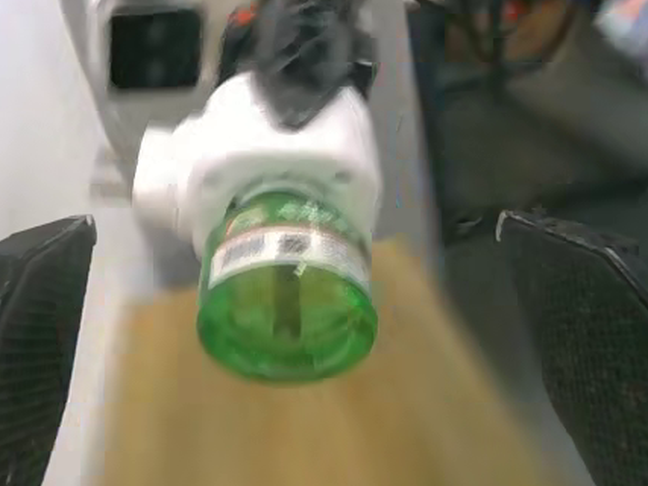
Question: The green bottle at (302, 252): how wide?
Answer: The span of the green bottle at (302, 252) from edge to edge is 1.5 inches.

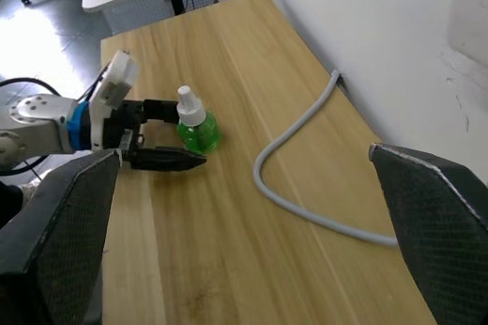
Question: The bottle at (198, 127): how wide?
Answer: The span of the bottle at (198, 127) from edge to edge is 1.6 inches.

